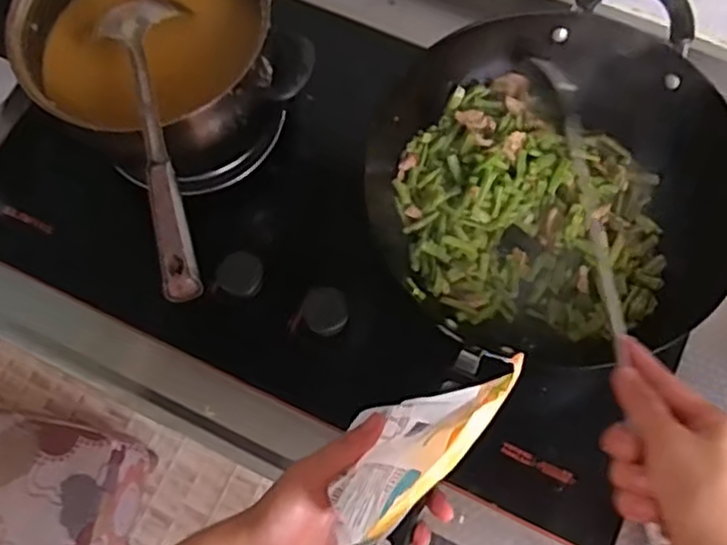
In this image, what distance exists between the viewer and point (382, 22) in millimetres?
849

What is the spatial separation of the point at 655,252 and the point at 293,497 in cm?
38.8

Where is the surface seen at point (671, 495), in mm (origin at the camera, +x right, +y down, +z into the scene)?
(174, 127, 404)

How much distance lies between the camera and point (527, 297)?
650 millimetres

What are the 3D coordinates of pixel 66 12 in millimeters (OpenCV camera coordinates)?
(-286, -250, 685)

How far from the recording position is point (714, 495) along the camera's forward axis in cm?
38.8

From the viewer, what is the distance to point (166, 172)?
1.827 feet

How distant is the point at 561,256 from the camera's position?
0.653 m

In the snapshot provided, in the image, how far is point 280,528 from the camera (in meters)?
0.464

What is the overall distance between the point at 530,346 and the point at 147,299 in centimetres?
56.2

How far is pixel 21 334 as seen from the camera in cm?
109.9

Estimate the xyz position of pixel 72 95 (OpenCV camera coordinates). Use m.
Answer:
(-0.275, -0.167, 0.672)

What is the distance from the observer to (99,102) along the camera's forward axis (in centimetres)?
66.4

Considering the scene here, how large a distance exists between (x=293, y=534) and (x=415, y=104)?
37.6cm

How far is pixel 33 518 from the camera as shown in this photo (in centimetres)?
110.2
